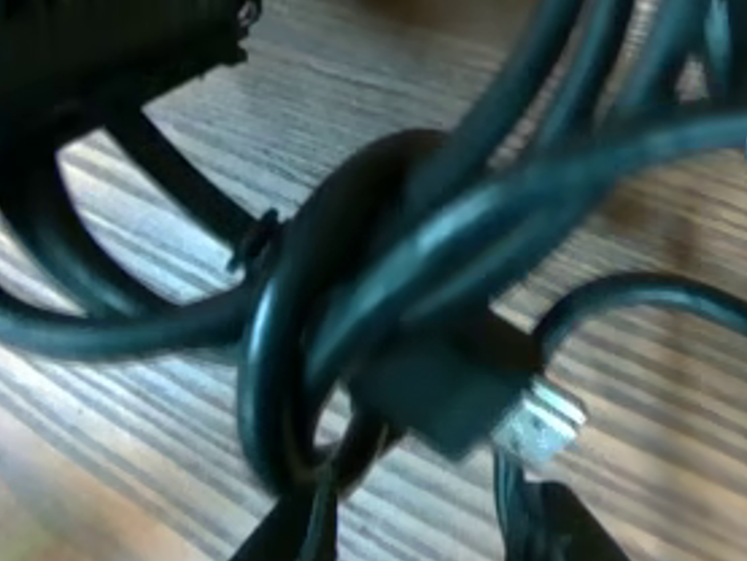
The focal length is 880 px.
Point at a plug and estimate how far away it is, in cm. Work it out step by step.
Pixel: (457, 387)
Endpoints: (437, 452), (510, 325)
Span in the image = sqrt((510 - 437)^2 + (452 - 325)^2) = 146 px
Real span: about 2.0 cm
Distance = focal length * real span / span in the image = 880 * 2.0 / 146 = 12.1 cm
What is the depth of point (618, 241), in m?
0.173
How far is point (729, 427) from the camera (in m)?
0.171
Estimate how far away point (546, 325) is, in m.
0.181
